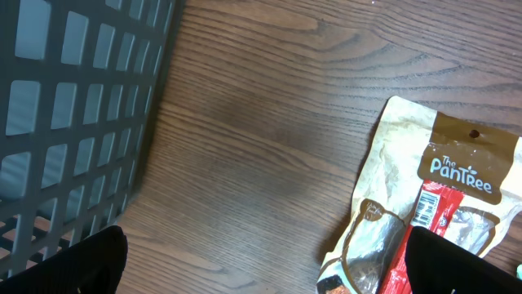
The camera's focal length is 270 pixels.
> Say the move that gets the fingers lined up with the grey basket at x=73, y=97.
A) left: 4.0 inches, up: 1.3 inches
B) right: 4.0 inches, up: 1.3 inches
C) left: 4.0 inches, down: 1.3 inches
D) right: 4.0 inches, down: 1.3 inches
A)
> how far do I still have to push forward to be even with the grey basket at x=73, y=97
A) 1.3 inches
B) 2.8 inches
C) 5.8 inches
B)
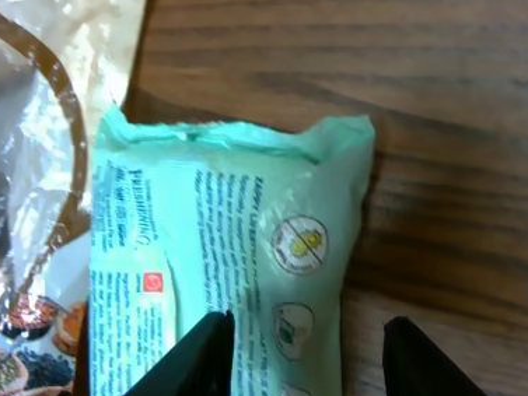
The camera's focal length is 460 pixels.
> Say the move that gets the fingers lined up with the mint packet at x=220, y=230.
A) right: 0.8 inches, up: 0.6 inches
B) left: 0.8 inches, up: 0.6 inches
B)
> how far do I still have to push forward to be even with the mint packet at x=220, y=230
0.8 inches.
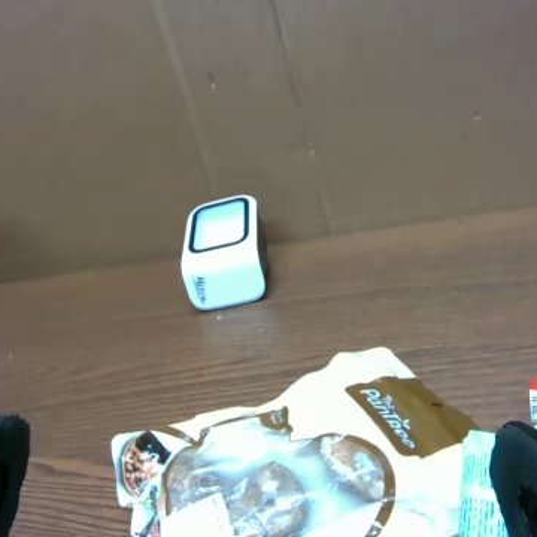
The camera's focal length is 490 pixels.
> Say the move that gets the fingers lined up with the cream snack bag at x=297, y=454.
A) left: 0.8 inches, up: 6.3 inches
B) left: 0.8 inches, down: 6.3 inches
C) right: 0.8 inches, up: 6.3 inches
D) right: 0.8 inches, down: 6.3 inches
D)
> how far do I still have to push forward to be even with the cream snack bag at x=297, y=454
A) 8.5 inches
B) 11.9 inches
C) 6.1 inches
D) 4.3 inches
C)
